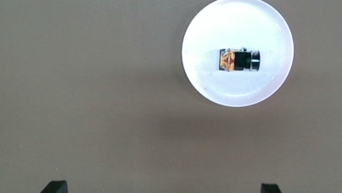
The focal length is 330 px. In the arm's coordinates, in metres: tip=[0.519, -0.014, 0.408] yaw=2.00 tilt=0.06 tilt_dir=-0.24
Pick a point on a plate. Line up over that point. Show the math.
Plate: pixel (237, 19)
Spot straight below the gripper: (188, 70)
Error right in the image ≈ 0.083 m
Error up in the image ≈ 0.084 m
Image right, in the arm's axes = (cos(yaw), sin(yaw)) = (cos(2.00), sin(2.00)) = (-0.416, 0.909)
Image up, in the arm's axes = (-sin(yaw), cos(yaw)) = (-0.909, -0.416)
Move = error right × image right + error up × image up = 0.083 × (-0.416, 0.909) + 0.084 × (-0.909, -0.416) = (-0.111, 0.041) m
Target = tip + move = (0.519, -0.014) + (-0.111, 0.041) = (0.408, 0.027) m
Length of the move = √((-0.111)² + 0.041²) = 0.118 m
Lined up already (within 0.02 m)? 0.118 ≥ 0.02, so no
